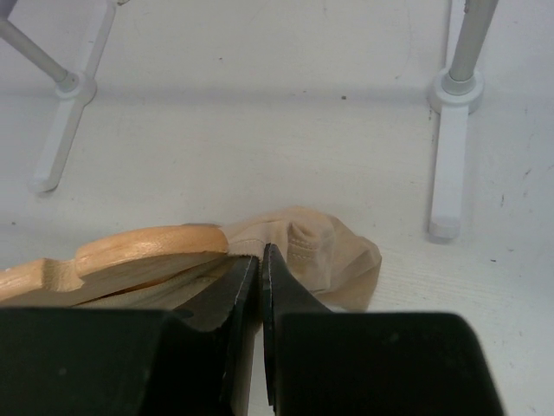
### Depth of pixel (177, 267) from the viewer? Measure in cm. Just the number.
12.8

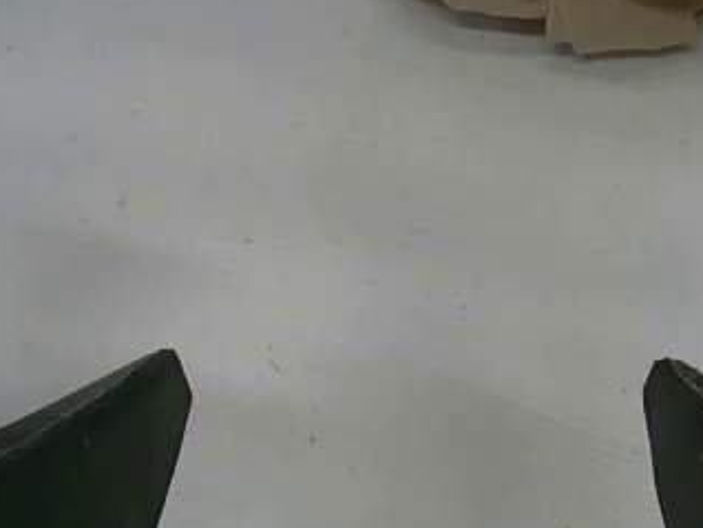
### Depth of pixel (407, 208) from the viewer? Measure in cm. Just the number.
33.8

